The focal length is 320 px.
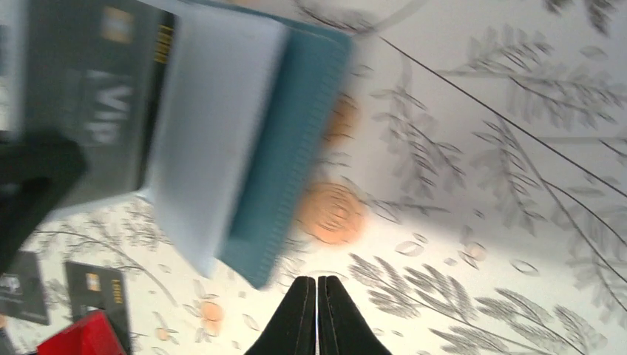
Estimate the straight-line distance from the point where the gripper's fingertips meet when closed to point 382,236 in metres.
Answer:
0.04

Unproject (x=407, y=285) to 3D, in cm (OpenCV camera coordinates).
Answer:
(3.7, 4.2, 12.7)

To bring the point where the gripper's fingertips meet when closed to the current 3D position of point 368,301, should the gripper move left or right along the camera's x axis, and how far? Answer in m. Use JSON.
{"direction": "right", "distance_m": 0.021}

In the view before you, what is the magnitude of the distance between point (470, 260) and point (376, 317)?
4.6 centimetres

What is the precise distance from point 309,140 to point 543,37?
82 millimetres

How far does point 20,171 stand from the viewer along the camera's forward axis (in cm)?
10.1

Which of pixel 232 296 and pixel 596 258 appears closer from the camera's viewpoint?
pixel 596 258

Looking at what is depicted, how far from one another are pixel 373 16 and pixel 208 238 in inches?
4.11

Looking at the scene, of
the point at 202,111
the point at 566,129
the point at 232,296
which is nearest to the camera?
the point at 566,129

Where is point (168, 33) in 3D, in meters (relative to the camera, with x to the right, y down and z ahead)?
(-0.060, -0.060, 0.128)

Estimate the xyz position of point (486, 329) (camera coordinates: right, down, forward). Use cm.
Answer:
(6.5, 5.6, 11.8)

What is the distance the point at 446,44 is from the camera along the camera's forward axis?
0.11 m

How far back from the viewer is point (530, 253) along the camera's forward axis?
0.11 metres

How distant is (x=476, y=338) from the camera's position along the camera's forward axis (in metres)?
0.12

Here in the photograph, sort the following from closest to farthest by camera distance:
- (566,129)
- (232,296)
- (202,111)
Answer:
1. (566,129)
2. (202,111)
3. (232,296)

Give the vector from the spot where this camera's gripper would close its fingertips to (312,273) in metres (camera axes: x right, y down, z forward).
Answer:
(-0.003, 0.007, 0.046)

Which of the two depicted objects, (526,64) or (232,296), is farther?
(232,296)

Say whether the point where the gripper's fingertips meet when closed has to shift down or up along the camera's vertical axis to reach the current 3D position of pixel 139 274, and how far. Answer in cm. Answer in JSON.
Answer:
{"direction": "down", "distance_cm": 2.0}

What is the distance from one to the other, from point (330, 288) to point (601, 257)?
9.2 cm

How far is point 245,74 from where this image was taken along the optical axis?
0.11m

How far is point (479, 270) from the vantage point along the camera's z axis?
0.382 feet

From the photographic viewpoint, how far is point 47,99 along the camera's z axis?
10.6 centimetres

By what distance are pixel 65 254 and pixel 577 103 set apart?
0.28 metres

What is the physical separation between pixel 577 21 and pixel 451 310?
0.11 meters

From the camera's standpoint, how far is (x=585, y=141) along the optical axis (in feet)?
0.33

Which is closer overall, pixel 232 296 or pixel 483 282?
pixel 483 282

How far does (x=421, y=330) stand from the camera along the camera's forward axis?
128mm
